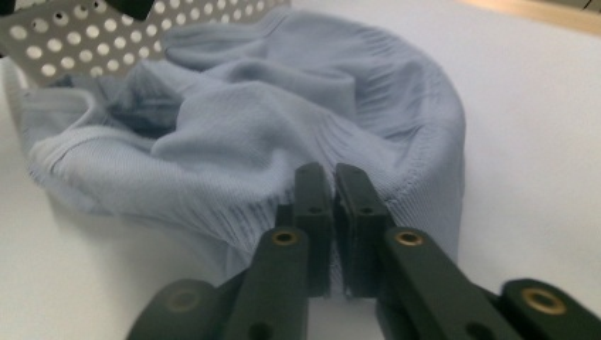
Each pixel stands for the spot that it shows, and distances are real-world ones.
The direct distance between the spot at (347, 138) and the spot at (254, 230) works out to 58 mm.
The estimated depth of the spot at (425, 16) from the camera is 328 mm.
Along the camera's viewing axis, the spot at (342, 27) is 204 mm out.
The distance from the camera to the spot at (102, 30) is 258 mm.
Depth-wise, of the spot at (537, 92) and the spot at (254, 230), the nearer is the spot at (254, 230).
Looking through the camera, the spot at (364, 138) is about 138 mm away.
